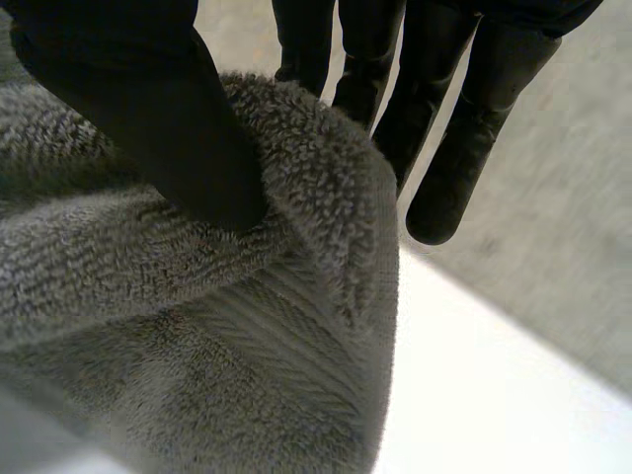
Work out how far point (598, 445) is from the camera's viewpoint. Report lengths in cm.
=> 40.9 cm
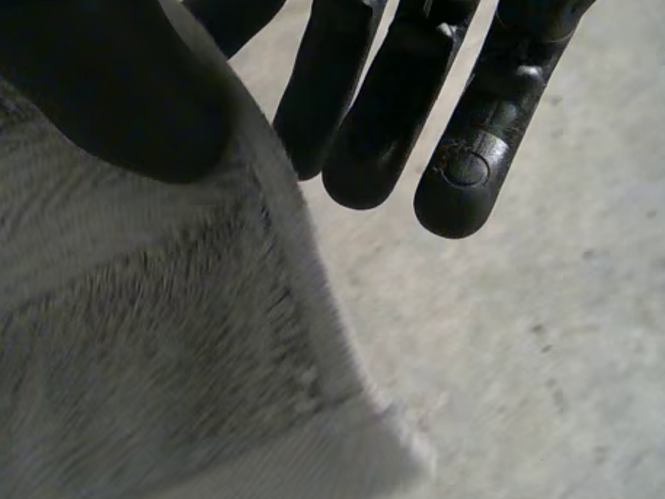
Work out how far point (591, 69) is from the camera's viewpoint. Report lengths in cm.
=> 78.1 cm
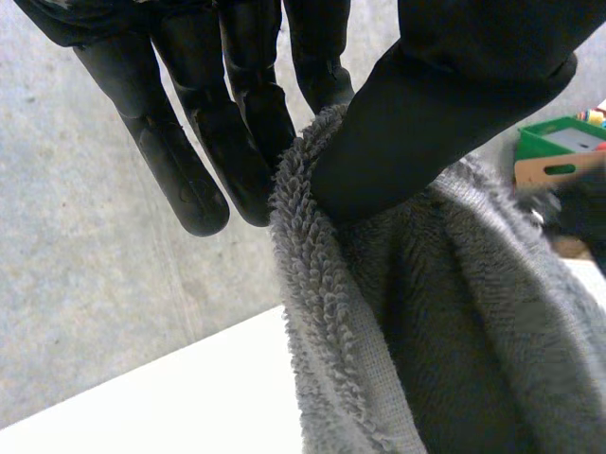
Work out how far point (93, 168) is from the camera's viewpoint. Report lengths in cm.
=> 63.4 cm
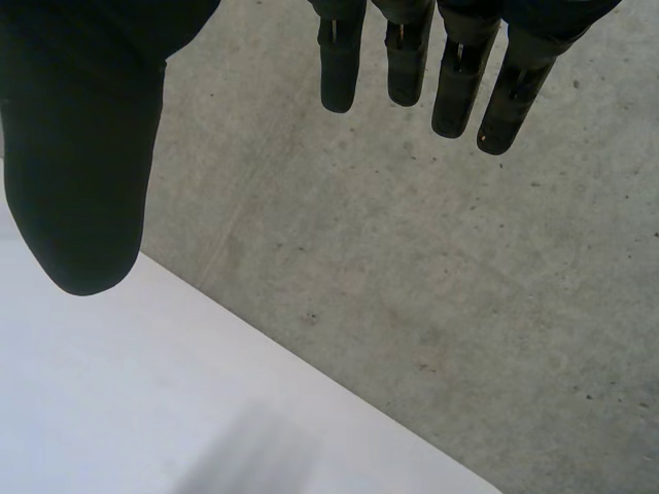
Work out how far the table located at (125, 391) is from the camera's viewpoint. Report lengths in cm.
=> 43.1 cm
